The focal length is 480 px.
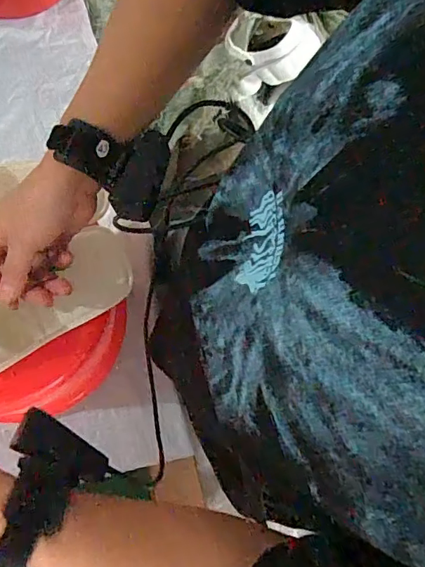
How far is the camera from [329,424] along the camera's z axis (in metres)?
0.234

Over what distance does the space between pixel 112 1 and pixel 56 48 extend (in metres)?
0.211

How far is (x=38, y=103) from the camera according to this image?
2.454ft

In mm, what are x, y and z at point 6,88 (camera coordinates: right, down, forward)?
(-352, -336, 739)

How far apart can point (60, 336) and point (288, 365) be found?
0.856 feet

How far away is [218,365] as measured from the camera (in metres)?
0.336

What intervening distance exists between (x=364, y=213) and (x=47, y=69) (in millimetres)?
715

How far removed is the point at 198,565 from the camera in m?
0.314

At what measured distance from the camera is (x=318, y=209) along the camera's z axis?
24.9 centimetres

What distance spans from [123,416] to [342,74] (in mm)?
554

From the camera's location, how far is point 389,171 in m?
0.230

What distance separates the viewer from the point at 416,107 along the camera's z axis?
0.219 meters

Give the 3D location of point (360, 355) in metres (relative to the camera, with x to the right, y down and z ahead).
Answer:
(0.055, 0.026, 0.214)

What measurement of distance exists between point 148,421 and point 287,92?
1.714ft

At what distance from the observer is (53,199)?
356mm

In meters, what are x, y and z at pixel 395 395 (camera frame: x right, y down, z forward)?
(0.064, 0.039, 0.204)

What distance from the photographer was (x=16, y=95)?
743mm

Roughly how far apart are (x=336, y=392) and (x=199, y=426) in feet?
1.153
